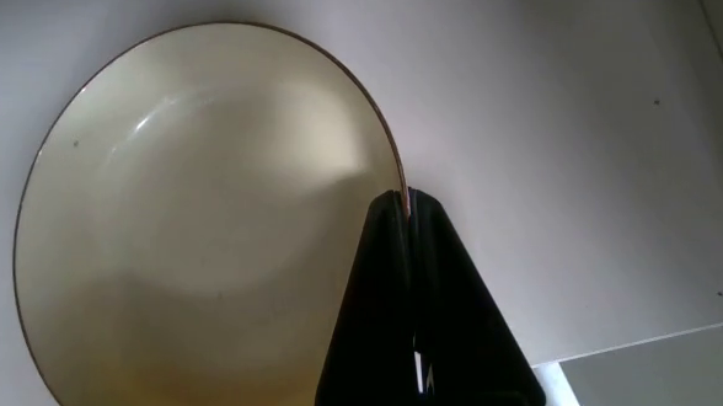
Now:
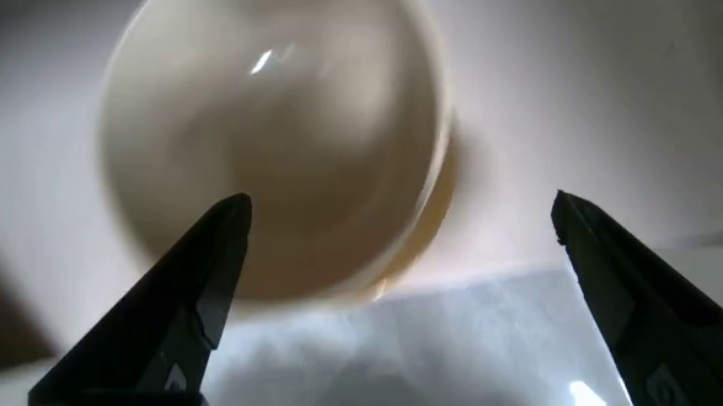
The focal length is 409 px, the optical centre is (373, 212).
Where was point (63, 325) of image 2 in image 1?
out of view
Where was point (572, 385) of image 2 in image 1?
out of view
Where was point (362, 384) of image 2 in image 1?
out of view
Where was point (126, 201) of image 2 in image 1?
out of view
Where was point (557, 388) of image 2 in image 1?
out of view
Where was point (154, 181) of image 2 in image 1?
out of view
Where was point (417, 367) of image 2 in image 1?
out of view
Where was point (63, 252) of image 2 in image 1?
out of view
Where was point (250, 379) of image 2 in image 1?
out of view
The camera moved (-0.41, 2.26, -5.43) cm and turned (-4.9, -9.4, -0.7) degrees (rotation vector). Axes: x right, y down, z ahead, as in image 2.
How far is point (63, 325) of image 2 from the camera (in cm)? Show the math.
Same point in image 1: out of view, so can't triangulate
Estimated depth ≈ 23.6 cm
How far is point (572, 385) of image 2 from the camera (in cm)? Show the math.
Same point in image 1: out of view, so can't triangulate
Estimated depth ≈ 57.4 cm
